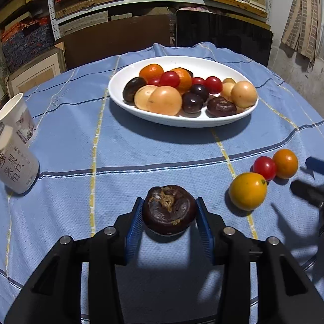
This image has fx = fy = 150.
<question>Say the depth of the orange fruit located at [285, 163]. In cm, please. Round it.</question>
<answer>13 cm</answer>
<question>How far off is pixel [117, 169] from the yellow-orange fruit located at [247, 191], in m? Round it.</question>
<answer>0.14 m</answer>
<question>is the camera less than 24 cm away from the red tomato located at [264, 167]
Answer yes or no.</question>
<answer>Yes</answer>
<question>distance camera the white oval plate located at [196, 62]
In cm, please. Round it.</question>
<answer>30 cm</answer>
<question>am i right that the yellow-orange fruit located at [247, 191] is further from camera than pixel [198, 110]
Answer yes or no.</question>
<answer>No</answer>
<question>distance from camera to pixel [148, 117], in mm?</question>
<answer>175 mm</answer>
